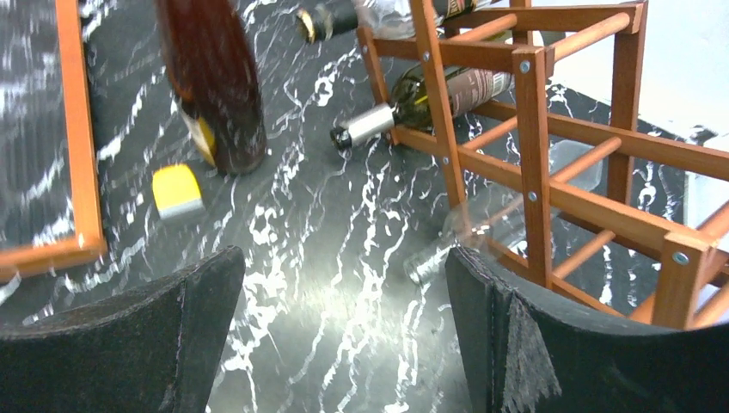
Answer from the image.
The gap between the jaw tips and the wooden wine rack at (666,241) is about 20.7 centimetres.
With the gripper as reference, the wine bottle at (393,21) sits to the right.
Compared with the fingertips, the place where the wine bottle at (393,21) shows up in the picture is higher.
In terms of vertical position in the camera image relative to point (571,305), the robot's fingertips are further up.
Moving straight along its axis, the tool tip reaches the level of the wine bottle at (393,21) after 27.5 centimetres.
